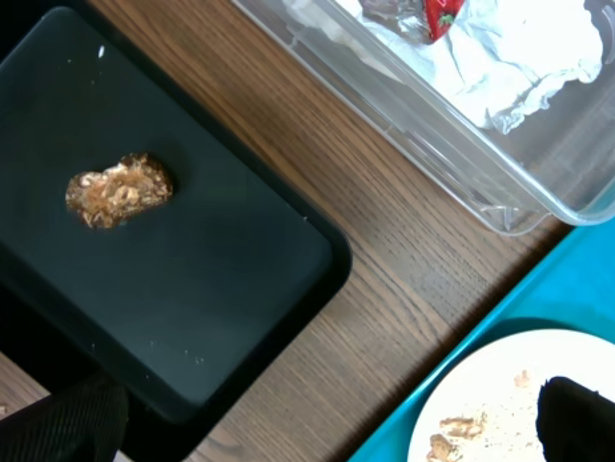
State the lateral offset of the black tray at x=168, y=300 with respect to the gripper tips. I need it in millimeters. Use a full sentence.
The lateral offset of the black tray at x=168, y=300 from the gripper fingertips is 112 millimeters to the left.
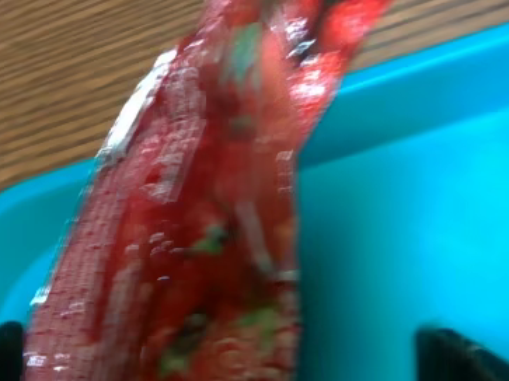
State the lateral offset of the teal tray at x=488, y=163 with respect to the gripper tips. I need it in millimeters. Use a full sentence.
The lateral offset of the teal tray at x=488, y=163 from the gripper fingertips is 62 millimeters to the right.
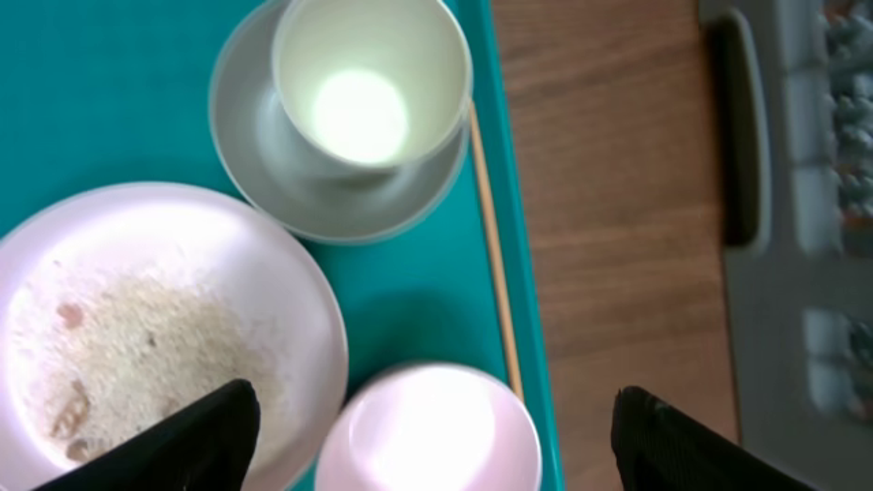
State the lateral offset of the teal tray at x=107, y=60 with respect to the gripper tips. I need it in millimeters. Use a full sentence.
The lateral offset of the teal tray at x=107, y=60 from the gripper fingertips is 175 millimeters to the left.
